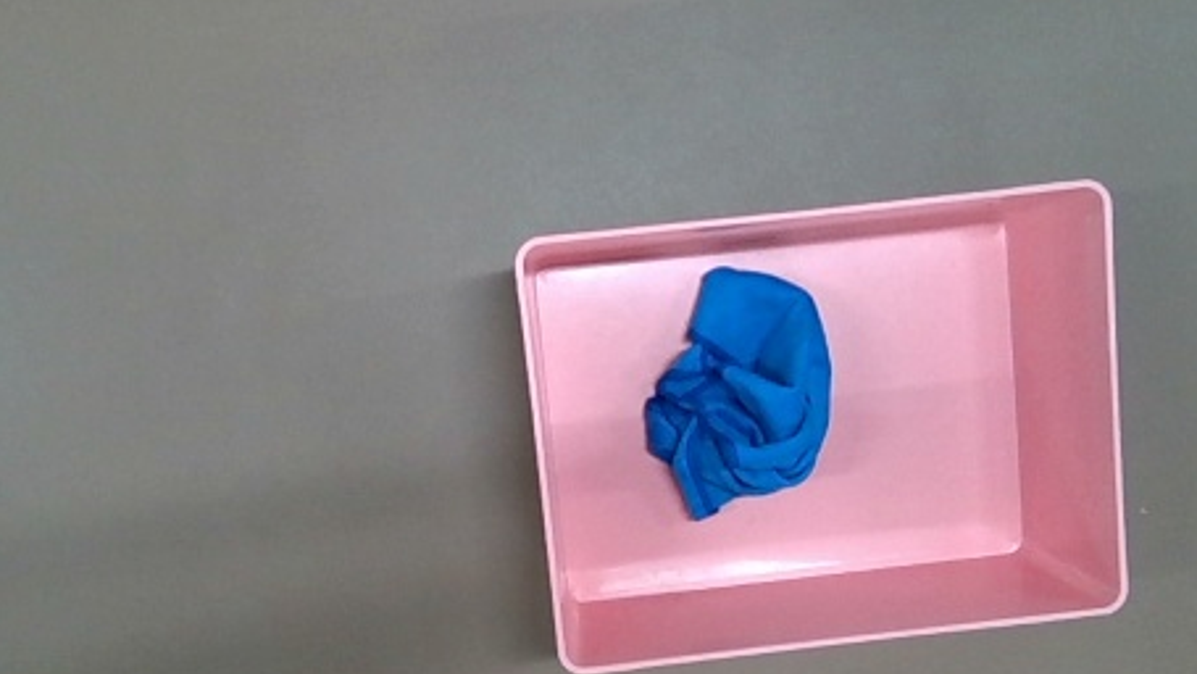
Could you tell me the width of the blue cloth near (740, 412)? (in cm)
9.9 centimeters
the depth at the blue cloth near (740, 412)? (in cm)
59.6 centimeters
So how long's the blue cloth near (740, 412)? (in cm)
15.3 centimeters
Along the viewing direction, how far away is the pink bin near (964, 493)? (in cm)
65.1 centimeters
